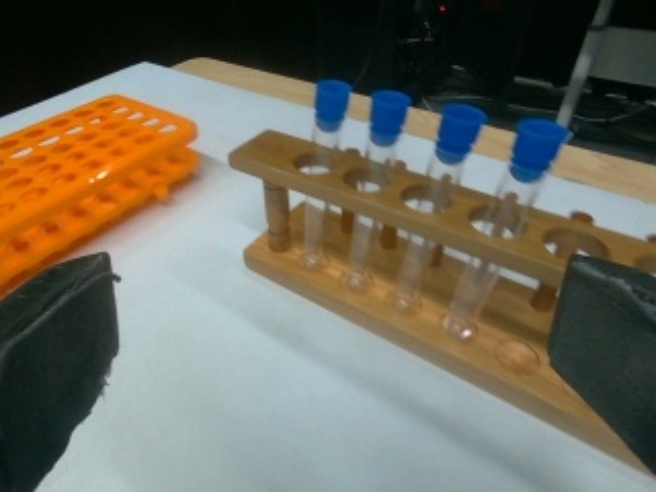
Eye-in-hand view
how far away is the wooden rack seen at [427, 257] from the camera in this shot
224 mm
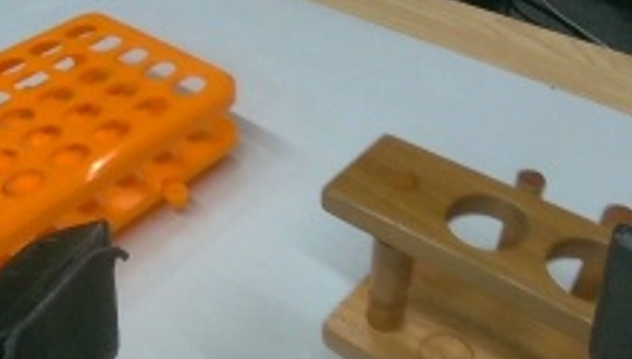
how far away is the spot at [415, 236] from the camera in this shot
174 mm
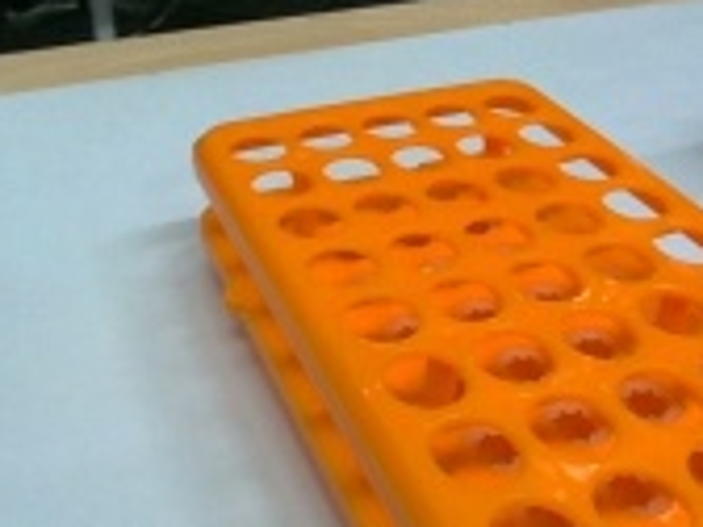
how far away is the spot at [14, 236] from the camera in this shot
322 mm
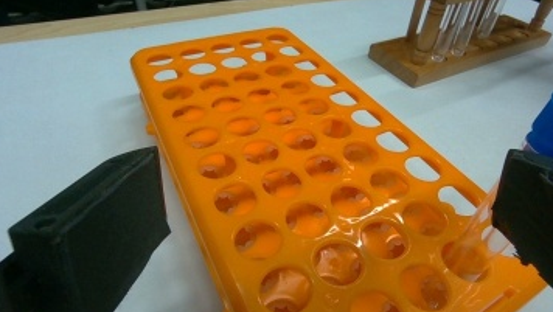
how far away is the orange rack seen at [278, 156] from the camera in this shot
168 mm
